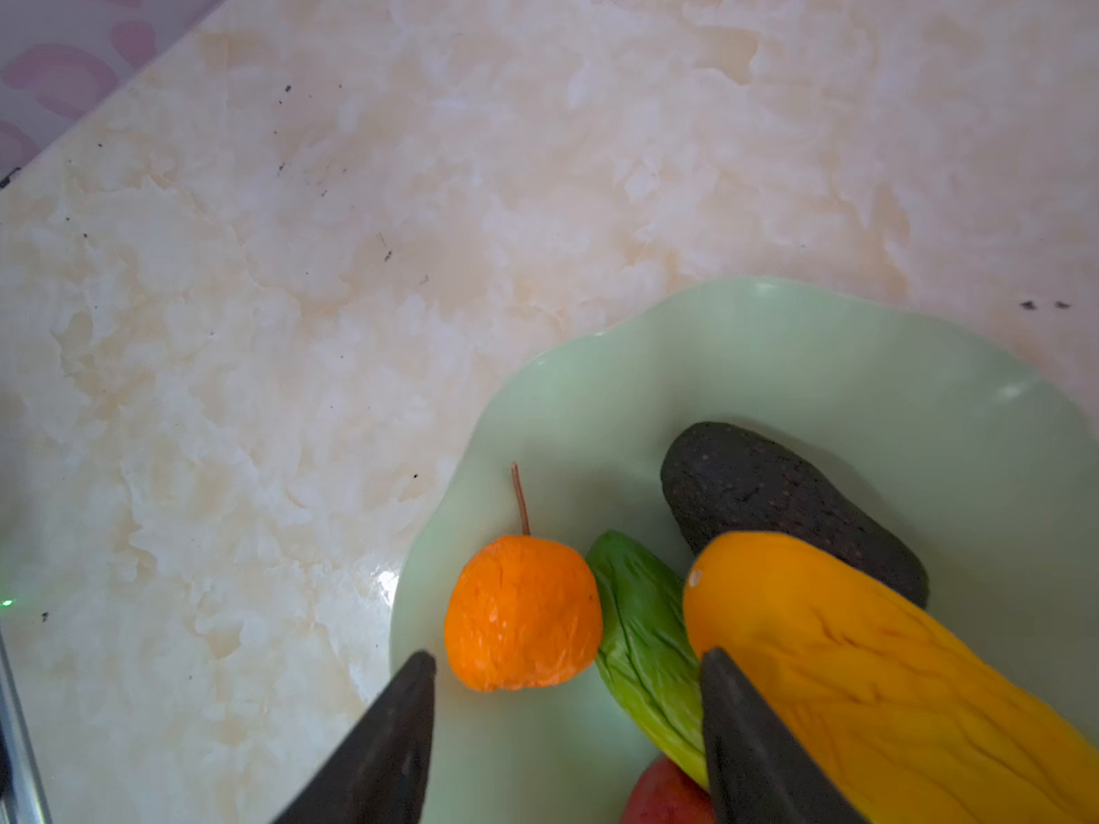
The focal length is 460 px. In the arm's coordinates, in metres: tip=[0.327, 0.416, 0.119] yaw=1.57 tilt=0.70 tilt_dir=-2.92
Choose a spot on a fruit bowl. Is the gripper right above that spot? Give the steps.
Fruit bowl: at (1073, 588)
Spot straight below the gripper: (586, 628)
Gap right in the picture: about 0.138 m
Gap up in the picture: about 0.011 m
Picture right, in the arm's axes = (cos(yaw), sin(yaw)) = (cos(1.57), sin(1.57)) = (0.001, 1.000)
Picture up, in the arm's axes = (-sin(yaw), cos(yaw)) = (-1.000, 0.001)
Move = gap right * picture right + gap up * picture up = 0.138 * (0.001, 1.000) + 0.011 * (-1.000, 0.001) = (-0.011, 0.138) m
New position = tip + move = (0.327, 0.416) + (-0.011, 0.138) = (0.316, 0.554) m
Distance to move = sqrt((-0.011)^2 + 0.138^2) = 0.138 m
Lined up (within 0.02 m)? 0.138 >= 0.02, so no
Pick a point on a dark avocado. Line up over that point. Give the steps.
Dark avocado: at (740, 485)
Spot straight below the gripper: (586, 628)
Gap right in the picture: about 0.049 m
Gap up in the picture: about 0.040 m
Picture right, in the arm's axes = (cos(yaw), sin(yaw)) = (cos(1.57), sin(1.57)) = (0.001, 1.000)
Picture up, in the arm's axes = (-sin(yaw), cos(yaw)) = (-1.000, 0.001)
Move = gap right * picture right + gap up * picture up = 0.049 * (0.001, 1.000) + 0.040 * (-1.000, 0.001) = (-0.040, 0.049) m
New position = tip + move = (0.327, 0.416) + (-0.040, 0.049) = (0.287, 0.465) m
Distance to move = sqrt((-0.040)^2 + 0.049^2) = 0.063 m
Lined up already (within 0.02 m)? 0.063 >= 0.02, so no
